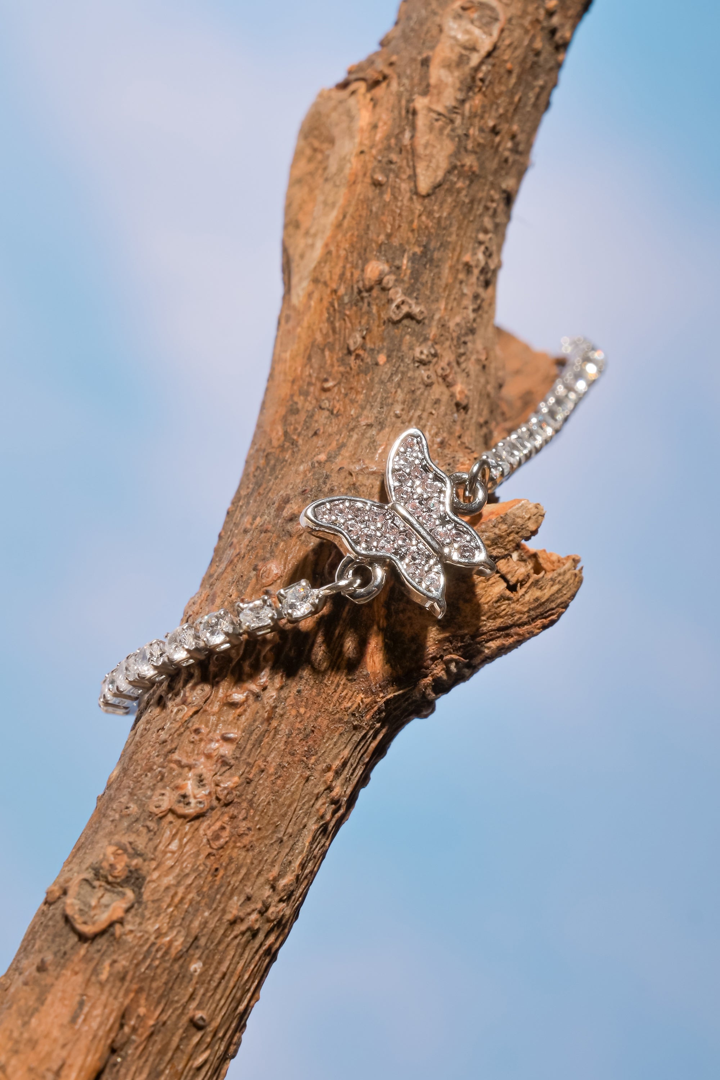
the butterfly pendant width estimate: 14 millimetres
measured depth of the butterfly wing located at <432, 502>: 98 millimetres
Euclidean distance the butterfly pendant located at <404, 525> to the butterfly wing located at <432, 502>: 3 millimetres
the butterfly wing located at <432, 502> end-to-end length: 12 millimetres
